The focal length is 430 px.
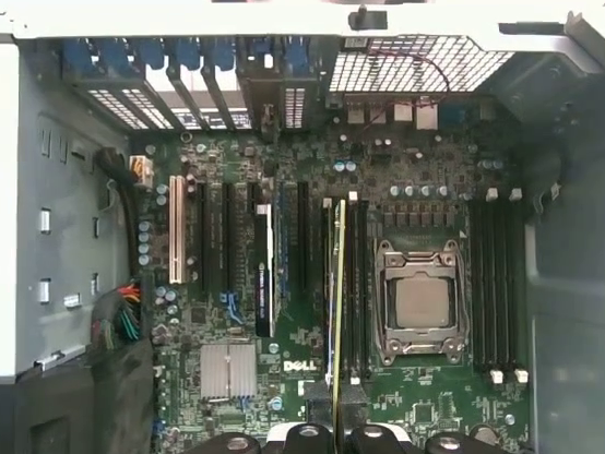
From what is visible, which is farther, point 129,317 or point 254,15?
point 129,317

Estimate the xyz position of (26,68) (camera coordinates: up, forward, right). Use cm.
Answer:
(8.1, 22.0, -14.0)

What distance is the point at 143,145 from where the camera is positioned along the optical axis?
0.360 meters

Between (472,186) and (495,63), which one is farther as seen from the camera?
(472,186)

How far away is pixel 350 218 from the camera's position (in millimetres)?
356

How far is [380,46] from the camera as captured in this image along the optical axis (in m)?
0.257

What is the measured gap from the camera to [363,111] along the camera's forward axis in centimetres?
35.2

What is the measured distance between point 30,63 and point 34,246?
9.4 cm

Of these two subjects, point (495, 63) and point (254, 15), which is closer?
point (254, 15)

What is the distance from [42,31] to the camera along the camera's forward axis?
21.0cm

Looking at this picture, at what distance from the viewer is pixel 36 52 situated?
0.228 meters

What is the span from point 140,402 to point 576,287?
31.8 centimetres

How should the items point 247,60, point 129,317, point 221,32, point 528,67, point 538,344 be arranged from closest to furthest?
point 221,32 → point 247,60 → point 528,67 → point 129,317 → point 538,344

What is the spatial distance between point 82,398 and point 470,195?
0.312 m

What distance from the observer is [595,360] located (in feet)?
0.917

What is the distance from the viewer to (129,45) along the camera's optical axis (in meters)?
0.242

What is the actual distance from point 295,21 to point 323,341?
24.1cm

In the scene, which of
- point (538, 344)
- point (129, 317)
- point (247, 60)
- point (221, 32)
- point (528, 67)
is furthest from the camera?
point (538, 344)

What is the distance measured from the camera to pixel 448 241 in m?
0.360

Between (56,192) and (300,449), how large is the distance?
214 millimetres

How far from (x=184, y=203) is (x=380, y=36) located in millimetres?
204

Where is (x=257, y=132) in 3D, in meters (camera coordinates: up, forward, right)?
(0.078, 0.361, -0.037)

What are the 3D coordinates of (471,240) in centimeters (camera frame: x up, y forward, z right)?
(-1.2, 36.2, 14.2)
